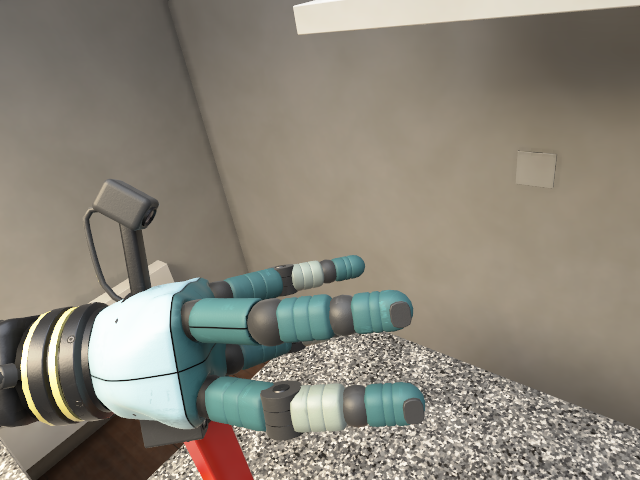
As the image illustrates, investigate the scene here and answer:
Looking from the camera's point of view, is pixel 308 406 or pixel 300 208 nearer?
pixel 308 406

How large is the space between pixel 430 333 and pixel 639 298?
2.512 ft

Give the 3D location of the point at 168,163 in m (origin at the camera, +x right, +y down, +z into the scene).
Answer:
(-0.669, -0.338, 1.970)

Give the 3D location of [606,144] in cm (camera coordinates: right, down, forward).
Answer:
(70.0, -23.3, 109.0)

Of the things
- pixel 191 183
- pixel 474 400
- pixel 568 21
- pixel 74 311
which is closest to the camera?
pixel 74 311

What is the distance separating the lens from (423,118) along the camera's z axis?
1361 mm

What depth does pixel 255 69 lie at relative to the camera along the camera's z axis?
1694 millimetres

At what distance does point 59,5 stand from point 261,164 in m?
0.899

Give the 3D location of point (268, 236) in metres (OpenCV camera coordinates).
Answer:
(-0.254, -0.017, 2.202)

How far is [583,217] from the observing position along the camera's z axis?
3.975 feet

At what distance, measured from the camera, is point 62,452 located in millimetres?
1870

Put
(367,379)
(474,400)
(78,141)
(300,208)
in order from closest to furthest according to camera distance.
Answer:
(474,400)
(367,379)
(78,141)
(300,208)

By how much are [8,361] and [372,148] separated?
141.9 centimetres

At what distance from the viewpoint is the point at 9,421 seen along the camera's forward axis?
0.204m

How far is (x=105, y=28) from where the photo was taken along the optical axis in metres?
1.651

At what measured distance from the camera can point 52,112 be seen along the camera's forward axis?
5.163ft

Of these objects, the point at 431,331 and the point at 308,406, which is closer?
the point at 308,406

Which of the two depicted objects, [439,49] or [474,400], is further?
[439,49]

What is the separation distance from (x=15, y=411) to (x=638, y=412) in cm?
172.2

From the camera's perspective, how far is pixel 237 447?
0.358m

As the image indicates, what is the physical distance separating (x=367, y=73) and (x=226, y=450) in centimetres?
127.9

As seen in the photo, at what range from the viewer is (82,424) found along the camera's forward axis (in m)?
1.773

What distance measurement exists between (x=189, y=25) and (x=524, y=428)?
5.940 ft
